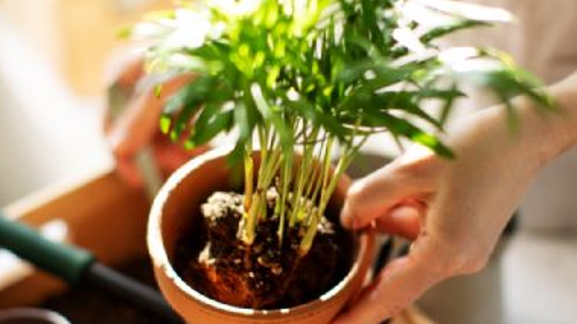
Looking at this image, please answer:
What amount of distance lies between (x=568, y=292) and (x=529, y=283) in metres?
0.05

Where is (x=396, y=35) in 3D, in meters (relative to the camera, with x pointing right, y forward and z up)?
(0.07, 0.53, 0.08)

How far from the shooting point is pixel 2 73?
1.71 meters

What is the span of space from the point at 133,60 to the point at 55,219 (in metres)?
0.22

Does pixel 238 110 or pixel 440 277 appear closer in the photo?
pixel 238 110

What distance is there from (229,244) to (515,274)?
1.83 ft

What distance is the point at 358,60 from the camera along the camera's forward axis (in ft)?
1.78

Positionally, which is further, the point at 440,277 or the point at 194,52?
the point at 440,277

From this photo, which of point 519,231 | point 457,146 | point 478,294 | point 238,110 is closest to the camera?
point 238,110

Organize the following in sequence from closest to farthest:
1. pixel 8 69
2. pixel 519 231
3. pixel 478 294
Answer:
pixel 478 294 → pixel 519 231 → pixel 8 69

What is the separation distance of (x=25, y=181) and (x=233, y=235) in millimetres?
1278

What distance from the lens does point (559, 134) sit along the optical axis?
2.14 feet

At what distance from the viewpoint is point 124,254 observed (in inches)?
40.9

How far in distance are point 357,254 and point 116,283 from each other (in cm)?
28

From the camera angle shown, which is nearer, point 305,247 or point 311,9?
point 311,9

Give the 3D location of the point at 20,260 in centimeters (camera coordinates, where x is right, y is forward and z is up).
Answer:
(-30, 94, -11)

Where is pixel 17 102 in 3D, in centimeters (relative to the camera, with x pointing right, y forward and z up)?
(-56, 173, 12)

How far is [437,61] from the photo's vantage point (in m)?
0.52

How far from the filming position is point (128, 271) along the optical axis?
102 cm

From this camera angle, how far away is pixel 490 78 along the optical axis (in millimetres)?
442

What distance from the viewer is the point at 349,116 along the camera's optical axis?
549 mm

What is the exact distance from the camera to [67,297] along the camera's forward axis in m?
0.98

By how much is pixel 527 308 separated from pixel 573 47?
1.06ft
